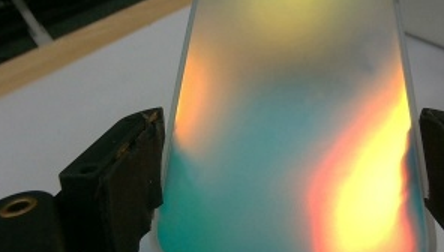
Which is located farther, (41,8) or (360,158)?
(41,8)

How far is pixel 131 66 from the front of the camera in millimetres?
355

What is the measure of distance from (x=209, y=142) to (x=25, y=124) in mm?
283

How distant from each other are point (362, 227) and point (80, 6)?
78.50 inches

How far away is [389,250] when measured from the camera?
7.8 centimetres

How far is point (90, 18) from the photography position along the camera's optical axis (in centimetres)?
170.2

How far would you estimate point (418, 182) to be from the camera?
0.080 meters

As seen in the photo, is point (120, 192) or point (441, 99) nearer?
point (120, 192)

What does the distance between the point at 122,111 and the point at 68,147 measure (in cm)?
5.3

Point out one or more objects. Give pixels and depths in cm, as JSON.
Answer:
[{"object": "phone case", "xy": [292, 87], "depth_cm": 9.7}]

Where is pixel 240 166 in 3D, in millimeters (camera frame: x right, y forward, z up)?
(5, 92, -11)

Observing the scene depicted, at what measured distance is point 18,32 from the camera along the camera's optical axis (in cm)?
168.3

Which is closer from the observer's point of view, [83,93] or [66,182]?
[66,182]

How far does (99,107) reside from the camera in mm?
321

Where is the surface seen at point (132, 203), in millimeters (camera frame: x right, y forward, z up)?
(-19, 74, -17)

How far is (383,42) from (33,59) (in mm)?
434

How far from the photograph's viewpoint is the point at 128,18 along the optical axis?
0.462 meters

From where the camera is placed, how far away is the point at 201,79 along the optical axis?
10.5 centimetres
